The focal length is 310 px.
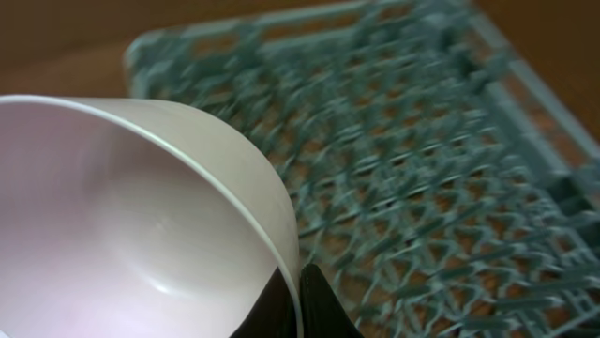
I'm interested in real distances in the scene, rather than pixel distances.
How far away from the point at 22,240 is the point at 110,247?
31 millimetres

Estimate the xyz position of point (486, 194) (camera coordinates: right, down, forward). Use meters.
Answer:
(0.251, 0.036, 0.402)

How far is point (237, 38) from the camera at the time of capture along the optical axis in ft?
1.335

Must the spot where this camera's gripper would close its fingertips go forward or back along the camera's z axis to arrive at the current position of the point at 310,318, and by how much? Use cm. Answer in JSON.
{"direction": "back", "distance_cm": 3.2}

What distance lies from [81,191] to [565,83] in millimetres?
676

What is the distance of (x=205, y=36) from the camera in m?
0.386

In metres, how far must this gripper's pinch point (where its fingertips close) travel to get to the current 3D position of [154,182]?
0.084

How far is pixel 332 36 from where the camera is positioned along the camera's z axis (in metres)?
0.455

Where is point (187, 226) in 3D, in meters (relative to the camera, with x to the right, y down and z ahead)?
(-0.052, 0.028, 0.145)

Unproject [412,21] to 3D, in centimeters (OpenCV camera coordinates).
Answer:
(18.3, -23.2, 47.9)

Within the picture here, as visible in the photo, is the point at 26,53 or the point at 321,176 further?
the point at 26,53

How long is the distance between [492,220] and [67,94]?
61.4 cm

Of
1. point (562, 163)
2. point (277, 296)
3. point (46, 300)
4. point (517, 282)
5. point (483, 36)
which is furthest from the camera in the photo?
point (483, 36)

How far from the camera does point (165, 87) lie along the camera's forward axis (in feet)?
1.345

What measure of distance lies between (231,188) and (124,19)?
523 mm

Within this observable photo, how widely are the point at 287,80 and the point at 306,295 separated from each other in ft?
1.355

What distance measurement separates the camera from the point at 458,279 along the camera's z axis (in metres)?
0.349

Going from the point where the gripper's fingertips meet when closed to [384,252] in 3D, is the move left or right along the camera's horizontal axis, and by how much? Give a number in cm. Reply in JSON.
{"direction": "right", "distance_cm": 10.3}

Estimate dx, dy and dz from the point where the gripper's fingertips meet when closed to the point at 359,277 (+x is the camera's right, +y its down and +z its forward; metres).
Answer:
(0.070, 0.088, 0.247)

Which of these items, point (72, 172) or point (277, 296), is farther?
point (72, 172)

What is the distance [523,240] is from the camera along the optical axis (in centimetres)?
37.9

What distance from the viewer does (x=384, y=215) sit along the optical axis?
14.88 inches

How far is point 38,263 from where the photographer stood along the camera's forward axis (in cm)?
12.3

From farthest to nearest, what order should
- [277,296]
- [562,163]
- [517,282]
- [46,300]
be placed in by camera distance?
[562,163]
[517,282]
[46,300]
[277,296]

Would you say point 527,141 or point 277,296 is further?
point 527,141

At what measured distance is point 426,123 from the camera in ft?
1.456

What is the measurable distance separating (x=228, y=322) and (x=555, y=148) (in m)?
0.451
